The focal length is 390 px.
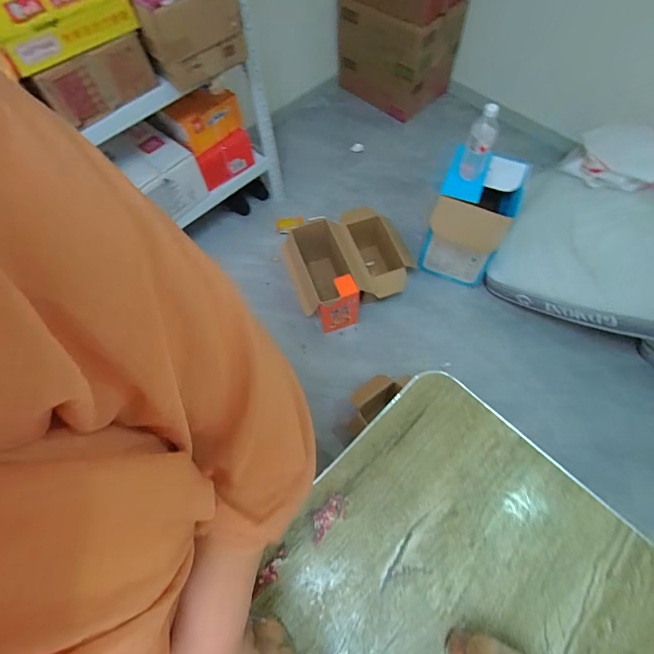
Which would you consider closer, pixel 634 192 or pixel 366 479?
pixel 366 479

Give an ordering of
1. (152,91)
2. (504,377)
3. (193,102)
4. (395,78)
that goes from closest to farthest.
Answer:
(152,91) → (193,102) → (504,377) → (395,78)

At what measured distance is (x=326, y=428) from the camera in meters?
1.29

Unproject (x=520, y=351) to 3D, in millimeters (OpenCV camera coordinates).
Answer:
(653, 83, 1302)

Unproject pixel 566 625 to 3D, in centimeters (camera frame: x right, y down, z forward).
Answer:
(29.0, 36.3, 46.8)

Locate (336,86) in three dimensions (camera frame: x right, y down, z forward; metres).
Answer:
(0.042, -1.089, 1.749)

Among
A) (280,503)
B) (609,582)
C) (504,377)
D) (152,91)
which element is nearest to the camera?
(280,503)

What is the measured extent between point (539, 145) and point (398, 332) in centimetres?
94.7

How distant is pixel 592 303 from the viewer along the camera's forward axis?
49.05 inches

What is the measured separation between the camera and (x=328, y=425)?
129.0cm

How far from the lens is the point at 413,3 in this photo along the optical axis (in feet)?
4.35

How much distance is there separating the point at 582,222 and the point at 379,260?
690mm

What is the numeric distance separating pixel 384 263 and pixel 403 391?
0.92 m

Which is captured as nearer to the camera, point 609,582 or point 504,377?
point 609,582

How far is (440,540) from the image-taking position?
522mm

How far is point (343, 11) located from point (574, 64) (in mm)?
1017

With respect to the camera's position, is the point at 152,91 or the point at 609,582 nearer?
the point at 609,582

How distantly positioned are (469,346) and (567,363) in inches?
12.11

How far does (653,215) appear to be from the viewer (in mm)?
1184

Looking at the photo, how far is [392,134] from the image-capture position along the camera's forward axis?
5.559ft

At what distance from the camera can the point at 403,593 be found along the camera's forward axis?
496 mm

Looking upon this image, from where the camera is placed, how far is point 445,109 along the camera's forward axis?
5.493 feet

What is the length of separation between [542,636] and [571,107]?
2.09m
